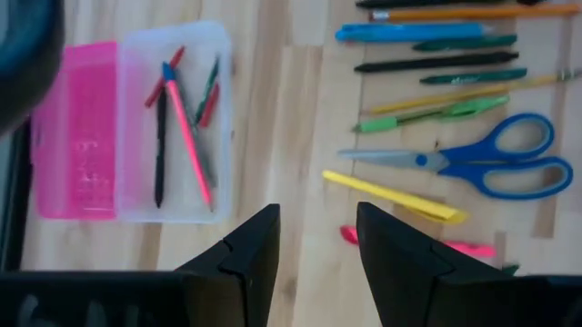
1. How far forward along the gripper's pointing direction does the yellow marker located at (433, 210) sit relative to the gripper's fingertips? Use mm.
About 145 mm.
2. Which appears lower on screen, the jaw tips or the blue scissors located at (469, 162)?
The jaw tips.
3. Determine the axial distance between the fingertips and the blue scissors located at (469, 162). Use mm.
About 159 mm.
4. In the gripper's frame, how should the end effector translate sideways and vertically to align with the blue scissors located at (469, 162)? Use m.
Right by 0.152 m, then down by 0.033 m.
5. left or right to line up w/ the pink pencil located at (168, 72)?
Left.
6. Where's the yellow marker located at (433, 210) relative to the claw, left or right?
Right.
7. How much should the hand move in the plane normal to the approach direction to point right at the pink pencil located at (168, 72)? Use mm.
Left by 158 mm, then up by 42 mm.
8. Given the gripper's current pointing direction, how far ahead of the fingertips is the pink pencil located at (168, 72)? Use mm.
About 267 mm.
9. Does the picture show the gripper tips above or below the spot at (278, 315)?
Above.
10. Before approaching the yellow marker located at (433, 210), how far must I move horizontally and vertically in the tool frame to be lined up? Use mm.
Right by 119 mm, then down by 76 mm.
